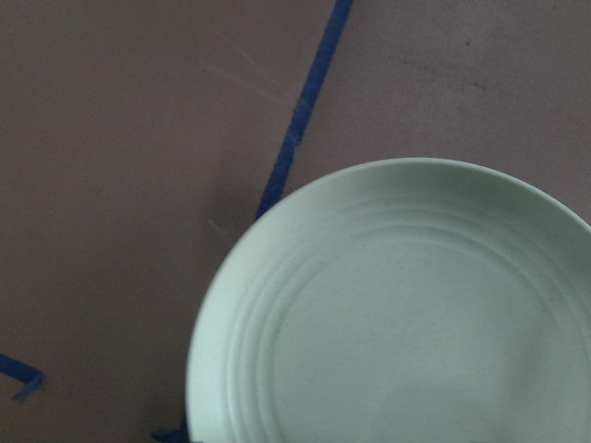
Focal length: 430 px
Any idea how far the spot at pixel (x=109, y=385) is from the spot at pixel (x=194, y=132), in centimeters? 15.6cm or so.
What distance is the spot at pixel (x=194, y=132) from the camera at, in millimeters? About 258mm.
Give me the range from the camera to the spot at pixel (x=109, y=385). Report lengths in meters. Somewhere near 0.246m.
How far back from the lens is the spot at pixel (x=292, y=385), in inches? It's about 9.0in away.
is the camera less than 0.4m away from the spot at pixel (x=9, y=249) Yes.
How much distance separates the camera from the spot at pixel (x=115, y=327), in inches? 9.8in.
